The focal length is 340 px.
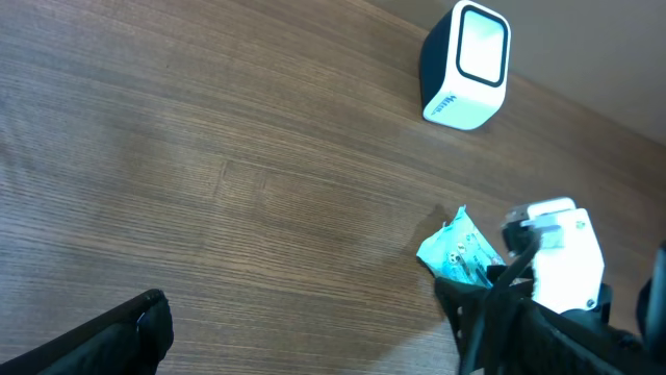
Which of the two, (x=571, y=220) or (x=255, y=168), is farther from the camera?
(x=255, y=168)

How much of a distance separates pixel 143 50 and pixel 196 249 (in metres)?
0.19

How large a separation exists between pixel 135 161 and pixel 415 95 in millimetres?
323

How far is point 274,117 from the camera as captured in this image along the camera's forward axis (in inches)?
13.31

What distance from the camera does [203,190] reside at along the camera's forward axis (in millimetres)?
286

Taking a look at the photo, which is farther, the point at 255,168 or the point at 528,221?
the point at 255,168

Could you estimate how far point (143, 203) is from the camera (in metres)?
0.26

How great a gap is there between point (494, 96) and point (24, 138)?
0.45 metres

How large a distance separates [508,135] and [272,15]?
1.158ft

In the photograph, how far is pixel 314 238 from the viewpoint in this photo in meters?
0.31

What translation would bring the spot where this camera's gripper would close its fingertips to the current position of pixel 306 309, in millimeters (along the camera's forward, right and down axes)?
(190, -23, 69)

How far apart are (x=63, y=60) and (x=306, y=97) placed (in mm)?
213

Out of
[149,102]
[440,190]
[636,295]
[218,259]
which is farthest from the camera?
[636,295]

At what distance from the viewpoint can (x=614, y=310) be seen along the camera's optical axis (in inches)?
17.18

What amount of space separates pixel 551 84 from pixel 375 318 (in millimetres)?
501

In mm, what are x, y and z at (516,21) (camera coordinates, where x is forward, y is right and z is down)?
(461, 251, -230)

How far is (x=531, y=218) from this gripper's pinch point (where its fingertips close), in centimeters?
18.8

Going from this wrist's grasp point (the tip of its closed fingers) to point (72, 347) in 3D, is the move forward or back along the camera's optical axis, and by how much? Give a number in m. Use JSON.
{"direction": "back", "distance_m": 0.033}

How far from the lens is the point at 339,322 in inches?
11.51

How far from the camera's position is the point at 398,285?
0.33 metres

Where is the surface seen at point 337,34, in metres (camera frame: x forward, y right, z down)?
(0.413, 0.004, -0.188)

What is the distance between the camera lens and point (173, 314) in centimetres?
24.7

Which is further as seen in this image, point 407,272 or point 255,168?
point 407,272

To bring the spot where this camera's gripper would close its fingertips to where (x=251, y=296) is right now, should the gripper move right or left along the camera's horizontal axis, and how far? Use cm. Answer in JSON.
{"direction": "left", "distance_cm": 6.6}

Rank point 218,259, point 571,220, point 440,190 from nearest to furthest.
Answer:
point 571,220 → point 218,259 → point 440,190

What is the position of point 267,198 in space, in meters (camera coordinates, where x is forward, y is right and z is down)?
(0.306, -0.060, 0.009)

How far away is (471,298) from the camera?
9.57 inches
